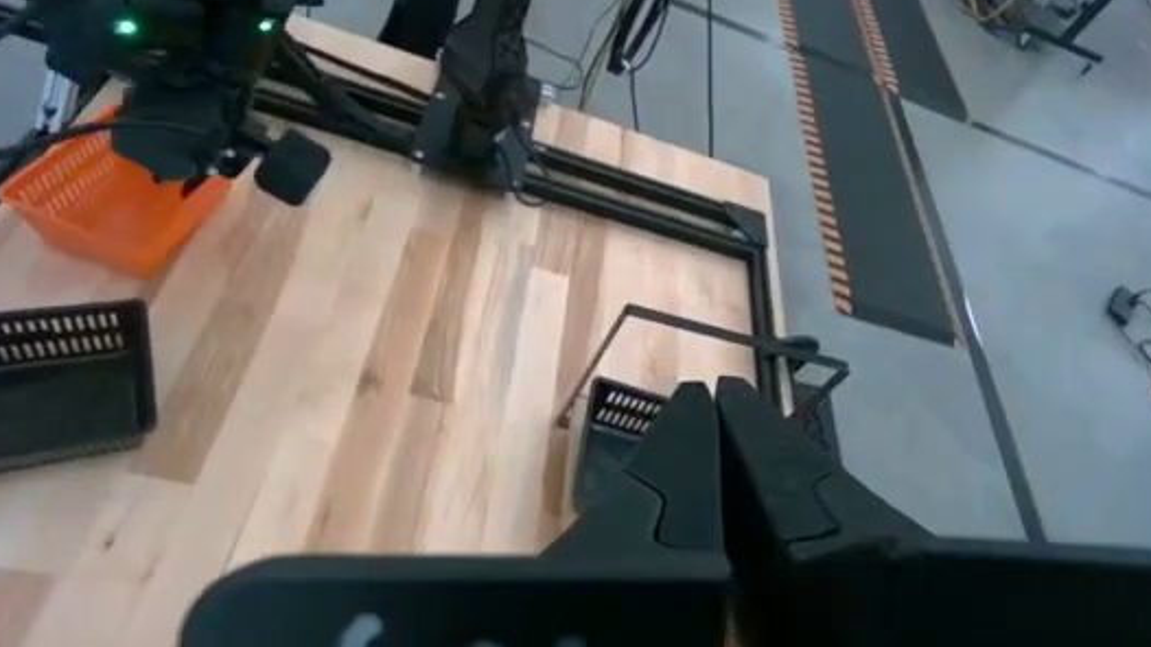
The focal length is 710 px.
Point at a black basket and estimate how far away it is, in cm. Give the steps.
Location: (36, 374)
Edge pixels: (26, 310), (40, 462)
Size in the image = √((40 - 26)² + (462 - 310)²) = 153 px
True size ≈ 11.0 cm
Depth = focal length · true size / size in the image = 710 · 11.0 / 153 = 51.0 cm
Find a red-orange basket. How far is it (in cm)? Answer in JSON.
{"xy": [119, 219], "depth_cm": 61.7}
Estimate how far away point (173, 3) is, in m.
0.42
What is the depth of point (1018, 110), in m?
3.76
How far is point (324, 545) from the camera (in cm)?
53.2
